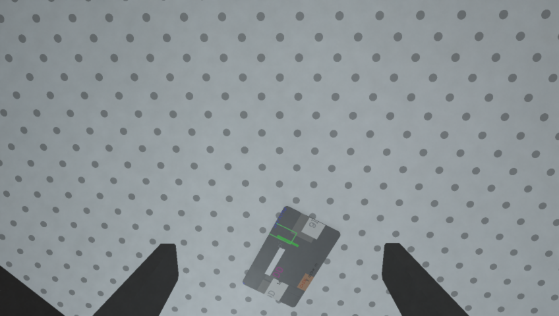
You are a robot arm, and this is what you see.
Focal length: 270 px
Operator: How far is the surface at [100, 230] beyond the surface at [99, 22] as seen from the camera?
Robot: About 40 mm.
Operator: Measure the straight-line distance from the surface at [122, 47] to the card seen at [291, 257].
Robot: About 215 mm.
Operator: How far away from the viewer does the surface at [157, 91] sit?
Robot: About 211 mm.
Operator: Which one is farther, camera-wise: the surface at [122, 47] or the card seen at [291, 257]?
Robot: The card seen at [291, 257].
